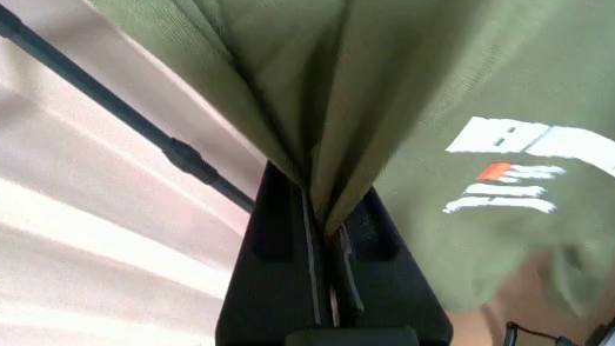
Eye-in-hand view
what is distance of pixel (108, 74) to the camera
0.566 metres
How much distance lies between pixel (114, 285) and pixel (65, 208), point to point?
0.290 metres
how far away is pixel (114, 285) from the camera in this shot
0.828 metres
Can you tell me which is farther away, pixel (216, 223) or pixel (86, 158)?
pixel (216, 223)
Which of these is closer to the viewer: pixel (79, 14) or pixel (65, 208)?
pixel (79, 14)
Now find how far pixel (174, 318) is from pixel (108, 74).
0.697 metres
